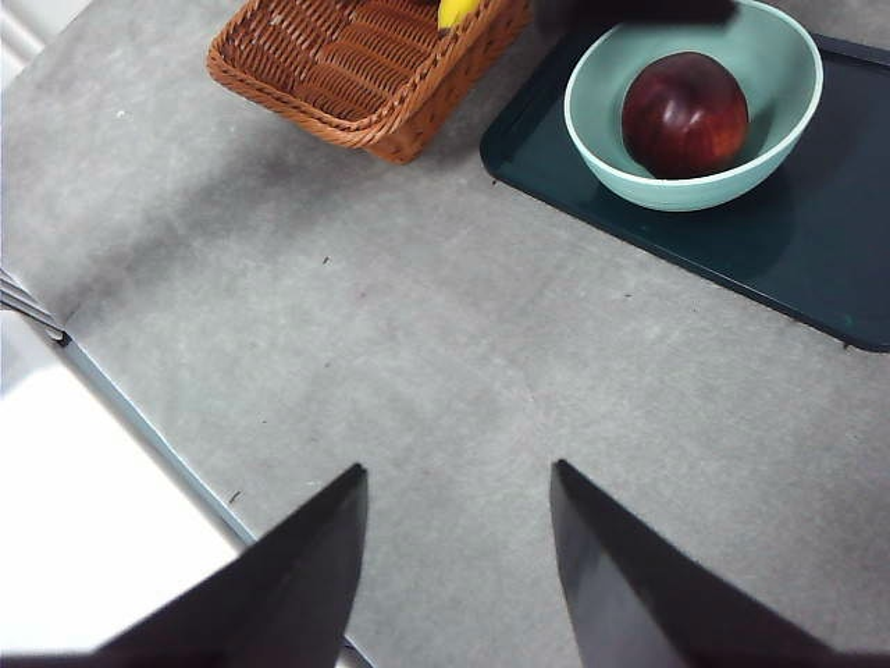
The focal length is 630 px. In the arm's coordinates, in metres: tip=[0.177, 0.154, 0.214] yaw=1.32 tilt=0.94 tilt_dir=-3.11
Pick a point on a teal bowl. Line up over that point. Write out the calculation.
Teal bowl: pixel (765, 48)
Spot straight below the gripper: (604, 599)
Gap right in the image ≈ 0.114 m
Gap up in the image ≈ 0.245 m
Image right, in the arm's axes = (cos(yaw), sin(yaw)) = (cos(1.32), sin(1.32)) = (0.248, 0.969)
Image up, in the arm's axes = (-sin(yaw), cos(yaw)) = (-0.969, 0.248)
Move = gap right × image right + gap up × image up = 0.114 × (0.248, 0.969) + 0.245 × (-0.969, 0.248) = (-0.209, 0.171) m
New position = tip + move = (0.177, 0.154) + (-0.209, 0.171) = (-0.032, 0.325) m
Length of the move = √((-0.209)² + 0.171²) = 0.270 m
Lined up before the move (within 0.02 m)? 0.270 ≥ 0.02, so no
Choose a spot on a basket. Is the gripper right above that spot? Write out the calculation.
Basket: pixel (363, 73)
Spot straight below the gripper: (604, 599)
Gap right in the image ≈ -0.134 m
Gap up in the image ≈ 0.361 m
Image right, in the arm's axes = (cos(yaw), sin(yaw)) = (cos(1.32), sin(1.32)) = (0.248, 0.969)
Image up, in the arm's axes = (-sin(yaw), cos(yaw)) = (-0.969, 0.248)
Move = gap right × image right + gap up × image up = -0.134 × (0.248, 0.969) + 0.361 × (-0.969, 0.248) = (-0.383, -0.040) m
New position = tip + move = (0.177, 0.154) + (-0.383, -0.040) = (-0.206, 0.114) m
Length of the move = √((-0.383)² + (-0.040)²) = 0.385 m
Lined up (within 0.02 m)? 0.385 ≥ 0.02, so no
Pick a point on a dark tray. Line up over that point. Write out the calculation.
Dark tray: pixel (801, 244)
Spot straight below the gripper: (604, 599)
Gap right in the image ≈ 0.115 m
Gap up in the image ≈ 0.160 m
Image right, in the arm's axes = (cos(yaw), sin(yaw)) = (cos(1.32), sin(1.32)) = (0.248, 0.969)
Image up, in the arm's axes = (-sin(yaw), cos(yaw)) = (-0.969, 0.248)
Move = gap right × image right + gap up × image up = 0.115 × (0.248, 0.969) + 0.160 × (-0.969, 0.248) = (-0.127, 0.151) m
New position = tip + move = (0.177, 0.154) + (-0.127, 0.151) = (0.050, 0.305) m
Length of the move = √((-0.127)² + 0.151²) = 0.197 m
Lined up before the move (within 0.02 m)? 0.197 ≥ 0.02, so no
